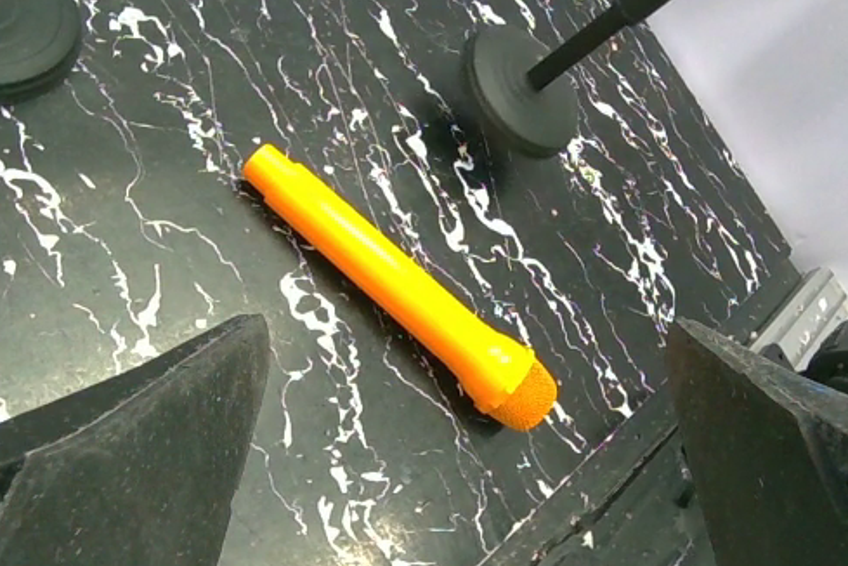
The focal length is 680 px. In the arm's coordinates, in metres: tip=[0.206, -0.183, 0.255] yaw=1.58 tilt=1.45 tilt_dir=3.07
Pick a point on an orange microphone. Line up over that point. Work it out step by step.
Orange microphone: pixel (508, 384)
Where the gripper would land: (177, 506)
Offset right in the picture ~ 0.160 m
Offset up in the picture ~ 0.080 m
Picture right, in the arm's axes = (cos(yaw), sin(yaw)) = (cos(1.58), sin(1.58)) = (-0.009, 1.000)
Picture up, in the arm's axes = (-sin(yaw), cos(yaw)) = (-1.000, -0.009)
Move = offset right * picture right + offset up * picture up = 0.160 * (-0.009, 1.000) + 0.080 * (-1.000, -0.009) = (-0.081, 0.159) m
Target = tip + move = (0.206, -0.183) + (-0.081, 0.159) = (0.125, -0.024) m
Distance to move = sqrt((-0.081)**2 + 0.159**2) = 0.178 m
Already lined up (within 0.02 m)? 0.178 >= 0.02, so no
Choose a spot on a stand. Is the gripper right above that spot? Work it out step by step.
Stand: pixel (7, 26)
Where the gripper would land: (177, 506)
Offset right in the picture ~ -0.140 m
Offset up in the picture ~ 0.214 m
Picture right, in the arm's axes = (cos(yaw), sin(yaw)) = (cos(1.58), sin(1.58)) = (-0.009, 1.000)
Picture up, in the arm's axes = (-sin(yaw), cos(yaw)) = (-1.000, -0.009)
Move = offset right * picture right + offset up * picture up = -0.140 * (-0.009, 1.000) + 0.214 * (-1.000, -0.009) = (-0.213, -0.142) m
Target = tip + move = (0.206, -0.183) + (-0.213, -0.142) = (-0.007, -0.325) m
Distance to move = sqrt((-0.213)**2 + (-0.142)**2) = 0.256 m
Lined up (within 0.02 m)? 0.256 >= 0.02, so no
